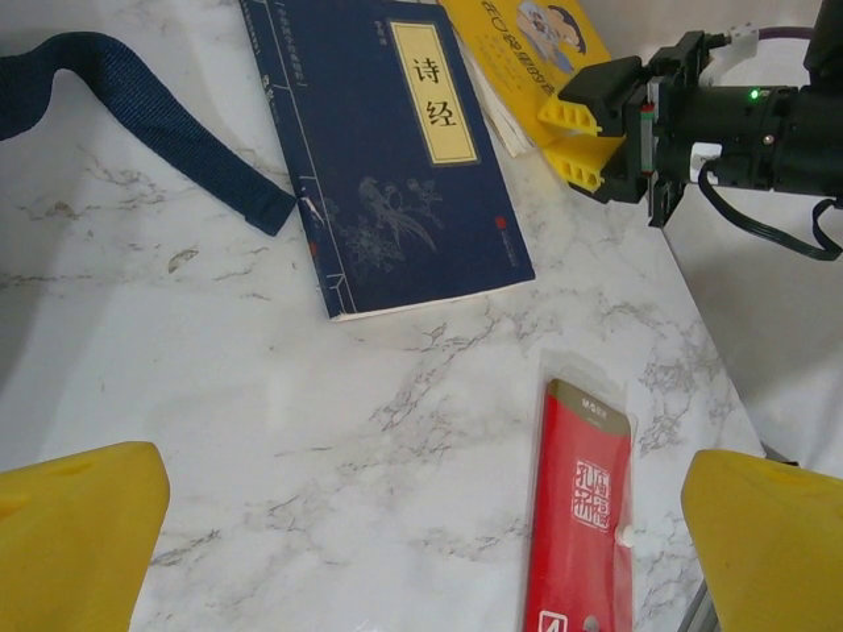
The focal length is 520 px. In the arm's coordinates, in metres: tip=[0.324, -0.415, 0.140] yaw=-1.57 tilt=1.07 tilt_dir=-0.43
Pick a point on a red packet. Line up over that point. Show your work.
Red packet: at (581, 565)
Where the gripper would land: (216, 500)
Offset right in the image ≈ 0.195 m
Offset up in the image ≈ -0.024 m
Image right, in the arm's axes = (cos(yaw), sin(yaw)) = (cos(-1.57), sin(-1.57)) = (0.001, -1.000)
Image up, in the arm's axes = (-sin(yaw), cos(yaw)) = (1.000, 0.001)
Move = offset right × image right + offset up × image up = 0.195 × (0.001, -1.000) + (-0.024) × (1.000, 0.001) = (-0.024, -0.195) m
Target = tip + move = (0.324, -0.415) + (-0.024, -0.195) = (0.300, -0.610) m
Length of the move = √((-0.024)² + (-0.195)²) = 0.196 m
Lined up before the move (within 0.02 m)? 0.196 ≥ 0.02, so no
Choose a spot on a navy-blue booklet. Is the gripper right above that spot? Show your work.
Navy-blue booklet: at (405, 204)
Where the gripper would land: (216, 500)
Offset right in the image ≈ 0.067 m
Offset up in the image ≈ 0.151 m
Image right, in the arm's axes = (cos(yaw), sin(yaw)) = (cos(-1.57), sin(-1.57)) = (0.001, -1.000)
Image up, in the arm's axes = (-sin(yaw), cos(yaw)) = (1.000, 0.001)
Move = offset right × image right + offset up × image up = 0.067 × (0.001, -1.000) + 0.151 × (1.000, 0.001) = (0.151, -0.067) m
Target = tip + move = (0.324, -0.415) + (0.151, -0.067) = (0.475, -0.482) m
Length of the move = √(0.151² + (-0.067)²) = 0.165 m
Lined up (within 0.02 m)? 0.165 ≥ 0.02, so no
